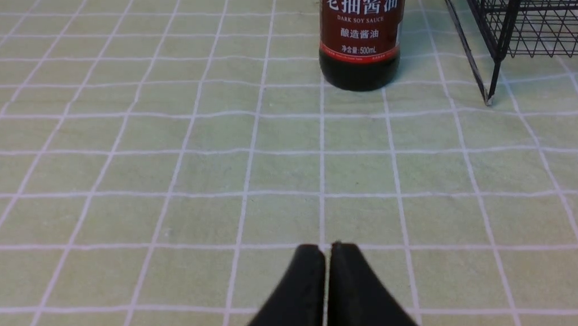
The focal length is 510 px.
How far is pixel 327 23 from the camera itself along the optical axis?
0.37m

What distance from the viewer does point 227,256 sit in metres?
0.29

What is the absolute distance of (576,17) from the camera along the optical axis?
0.46 m

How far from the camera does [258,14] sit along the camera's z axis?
497 millimetres

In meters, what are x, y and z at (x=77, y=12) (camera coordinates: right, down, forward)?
(-0.207, -0.148, 0.513)

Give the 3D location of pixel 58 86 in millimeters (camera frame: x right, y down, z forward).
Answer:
(-186, -62, 423)

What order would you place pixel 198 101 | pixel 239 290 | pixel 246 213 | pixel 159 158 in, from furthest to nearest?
pixel 198 101 > pixel 159 158 > pixel 246 213 > pixel 239 290

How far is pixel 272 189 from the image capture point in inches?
13.00

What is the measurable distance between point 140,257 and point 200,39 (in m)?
0.24

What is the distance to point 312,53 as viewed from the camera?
1.454 feet

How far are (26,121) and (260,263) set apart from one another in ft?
0.73

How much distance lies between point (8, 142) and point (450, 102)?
1.060ft

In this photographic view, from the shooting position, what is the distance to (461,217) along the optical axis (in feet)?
1.00

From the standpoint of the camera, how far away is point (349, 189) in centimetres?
32.7

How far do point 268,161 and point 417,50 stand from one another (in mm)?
180

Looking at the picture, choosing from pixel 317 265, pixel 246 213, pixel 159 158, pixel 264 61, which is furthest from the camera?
pixel 264 61

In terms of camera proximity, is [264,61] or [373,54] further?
[264,61]

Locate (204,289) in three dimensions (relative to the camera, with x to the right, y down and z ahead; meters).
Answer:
(-0.045, 0.068, 0.280)

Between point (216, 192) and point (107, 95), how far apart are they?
14.3 cm

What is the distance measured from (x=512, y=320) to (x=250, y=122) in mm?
218

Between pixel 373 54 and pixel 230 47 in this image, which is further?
pixel 230 47

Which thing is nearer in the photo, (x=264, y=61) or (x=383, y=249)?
(x=383, y=249)

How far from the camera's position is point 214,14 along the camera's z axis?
0.50m
